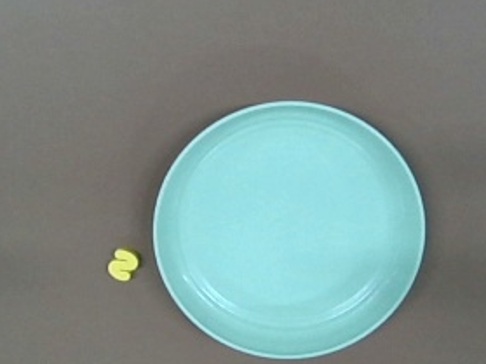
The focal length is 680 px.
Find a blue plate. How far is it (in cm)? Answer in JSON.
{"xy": [291, 216], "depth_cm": 51.0}
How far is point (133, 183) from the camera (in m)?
0.509
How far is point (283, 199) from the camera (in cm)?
50.6
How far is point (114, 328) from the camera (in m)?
0.545
